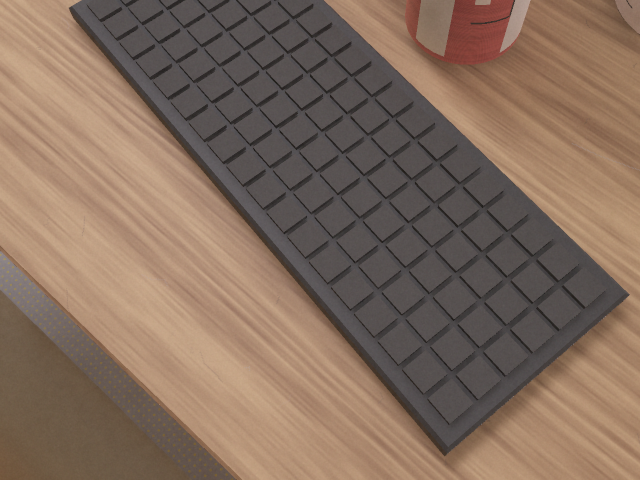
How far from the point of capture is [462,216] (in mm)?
419

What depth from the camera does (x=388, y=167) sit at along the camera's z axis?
43.2 cm

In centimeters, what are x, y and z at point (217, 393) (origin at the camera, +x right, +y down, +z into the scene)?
(-5.4, 8.0, 39.9)

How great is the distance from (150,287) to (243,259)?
54 mm

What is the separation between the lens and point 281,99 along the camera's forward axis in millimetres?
453

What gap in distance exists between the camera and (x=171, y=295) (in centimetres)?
42.2

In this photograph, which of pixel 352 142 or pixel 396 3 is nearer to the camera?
pixel 352 142

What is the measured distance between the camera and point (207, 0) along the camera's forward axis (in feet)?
1.591

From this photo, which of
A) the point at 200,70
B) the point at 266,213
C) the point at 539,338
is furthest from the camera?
the point at 200,70

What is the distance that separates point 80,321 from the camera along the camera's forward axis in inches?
16.43

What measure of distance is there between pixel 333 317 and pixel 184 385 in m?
0.086

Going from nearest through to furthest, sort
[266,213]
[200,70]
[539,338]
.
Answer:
[539,338]
[266,213]
[200,70]

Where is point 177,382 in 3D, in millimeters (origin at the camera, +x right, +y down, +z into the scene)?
(-75, 75, 402)

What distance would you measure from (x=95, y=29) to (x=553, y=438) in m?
0.361

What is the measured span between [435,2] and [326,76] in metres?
0.076

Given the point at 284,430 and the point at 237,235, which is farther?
the point at 237,235

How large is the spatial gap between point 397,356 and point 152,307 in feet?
0.449

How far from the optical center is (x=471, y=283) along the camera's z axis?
40.3cm

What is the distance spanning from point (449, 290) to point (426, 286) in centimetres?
1.2

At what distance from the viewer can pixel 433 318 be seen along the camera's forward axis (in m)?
0.396

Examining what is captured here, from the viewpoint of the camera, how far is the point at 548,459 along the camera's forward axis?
382mm

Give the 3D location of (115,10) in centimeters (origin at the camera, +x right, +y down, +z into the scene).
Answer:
(-12.9, -14.5, 48.4)

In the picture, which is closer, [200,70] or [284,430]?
[284,430]
